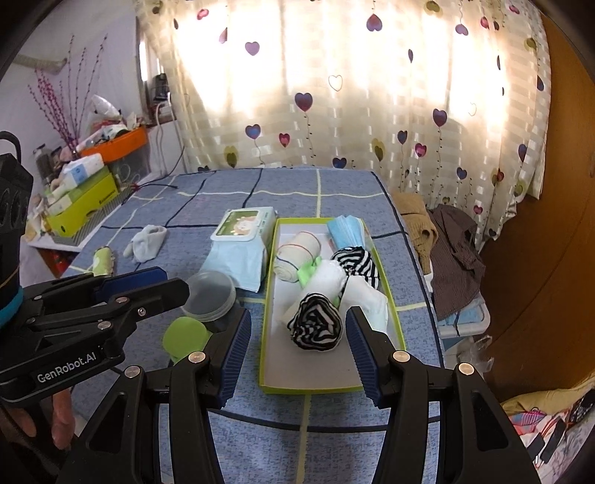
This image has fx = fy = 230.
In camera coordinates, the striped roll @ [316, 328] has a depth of 0.23 metres.
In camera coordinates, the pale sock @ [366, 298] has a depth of 0.24 metres.
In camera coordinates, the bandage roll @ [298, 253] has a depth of 0.31 metres.
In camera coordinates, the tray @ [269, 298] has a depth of 0.28 metres.
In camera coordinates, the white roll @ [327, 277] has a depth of 0.28 metres.
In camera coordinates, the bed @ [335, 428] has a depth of 0.18 metres.
